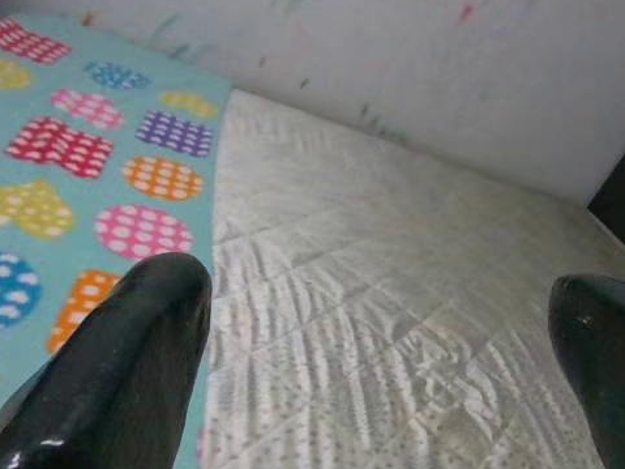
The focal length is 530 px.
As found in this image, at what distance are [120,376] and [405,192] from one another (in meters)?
1.173

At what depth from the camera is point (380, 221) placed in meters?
1.033

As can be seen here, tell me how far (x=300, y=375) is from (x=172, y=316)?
1.813ft

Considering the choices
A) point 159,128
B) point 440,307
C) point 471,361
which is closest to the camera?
point 471,361

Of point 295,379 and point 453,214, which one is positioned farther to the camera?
point 453,214

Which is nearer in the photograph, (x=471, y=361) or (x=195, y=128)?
(x=471, y=361)

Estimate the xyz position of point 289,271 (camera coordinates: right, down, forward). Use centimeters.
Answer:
(-3.3, 5.4, 78.0)

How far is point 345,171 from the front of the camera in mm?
1172

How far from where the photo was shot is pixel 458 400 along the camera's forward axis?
0.679m

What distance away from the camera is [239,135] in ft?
3.631

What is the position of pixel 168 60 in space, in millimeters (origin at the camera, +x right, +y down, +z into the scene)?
(-330, -402, 1273)

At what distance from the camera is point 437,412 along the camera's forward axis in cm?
64.6

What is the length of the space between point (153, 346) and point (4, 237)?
64.3cm

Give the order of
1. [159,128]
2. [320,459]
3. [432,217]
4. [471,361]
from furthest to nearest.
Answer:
1. [432,217]
2. [159,128]
3. [471,361]
4. [320,459]

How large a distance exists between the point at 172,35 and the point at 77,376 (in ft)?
4.431

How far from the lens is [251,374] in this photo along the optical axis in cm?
58.8

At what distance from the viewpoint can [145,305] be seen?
0.079 m

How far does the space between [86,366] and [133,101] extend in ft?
3.426

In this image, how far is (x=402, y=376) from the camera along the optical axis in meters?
0.679

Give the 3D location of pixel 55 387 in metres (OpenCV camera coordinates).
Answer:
(-0.030, 0.018, 0.063)

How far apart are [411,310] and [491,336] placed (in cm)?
14.5

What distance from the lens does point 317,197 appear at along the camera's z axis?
101.6cm

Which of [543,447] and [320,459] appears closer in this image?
[320,459]
